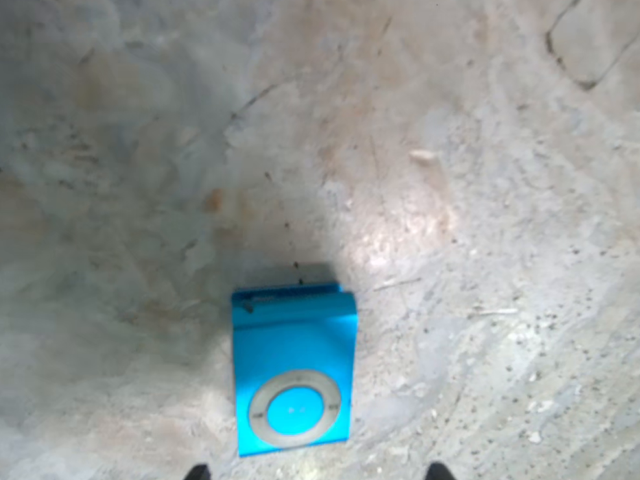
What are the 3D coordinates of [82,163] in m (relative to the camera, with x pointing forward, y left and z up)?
(0.086, 0.047, 0.014)

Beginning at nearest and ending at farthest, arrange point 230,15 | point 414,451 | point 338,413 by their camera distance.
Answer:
point 230,15, point 338,413, point 414,451

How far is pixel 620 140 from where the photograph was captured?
0.358 ft

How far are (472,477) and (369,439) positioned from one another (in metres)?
0.04

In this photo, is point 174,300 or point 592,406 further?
point 592,406

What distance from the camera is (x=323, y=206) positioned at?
3.93 inches

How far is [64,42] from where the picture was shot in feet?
0.26

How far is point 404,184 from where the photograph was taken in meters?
0.10

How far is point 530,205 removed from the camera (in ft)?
0.36

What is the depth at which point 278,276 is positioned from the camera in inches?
4.11

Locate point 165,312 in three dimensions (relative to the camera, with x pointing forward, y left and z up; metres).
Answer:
(0.102, 0.036, -0.016)

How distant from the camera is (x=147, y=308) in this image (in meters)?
0.10

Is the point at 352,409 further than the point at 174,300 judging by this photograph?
Yes

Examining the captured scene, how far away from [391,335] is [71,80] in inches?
3.60

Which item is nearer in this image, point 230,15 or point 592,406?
point 230,15

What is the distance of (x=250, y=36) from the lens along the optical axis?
0.274 feet

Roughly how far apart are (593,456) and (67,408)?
0.17m

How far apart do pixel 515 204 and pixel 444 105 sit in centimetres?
3.2

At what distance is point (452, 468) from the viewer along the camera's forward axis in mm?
144

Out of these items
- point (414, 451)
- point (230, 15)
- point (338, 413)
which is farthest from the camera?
point (414, 451)

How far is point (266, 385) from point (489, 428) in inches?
3.18

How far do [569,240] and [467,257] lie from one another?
0.097 ft

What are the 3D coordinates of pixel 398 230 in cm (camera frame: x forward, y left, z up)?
(10.6, -1.9, 0.2)
